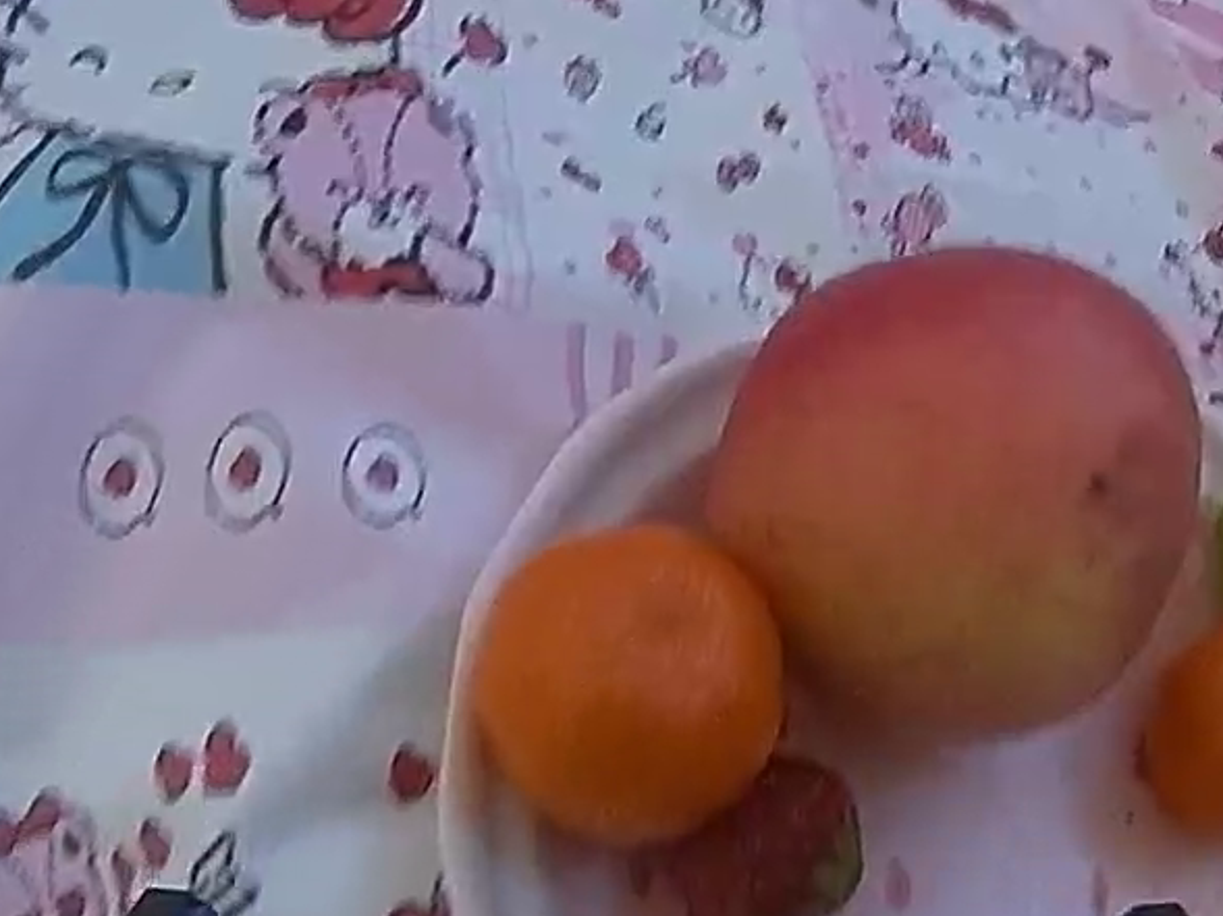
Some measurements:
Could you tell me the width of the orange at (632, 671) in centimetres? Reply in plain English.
To grasp the orange at (632, 671), the gripper must open about 4.3 centimeters.
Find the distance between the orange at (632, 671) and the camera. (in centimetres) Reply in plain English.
The orange at (632, 671) sits 16.9 centimeters from the camera.
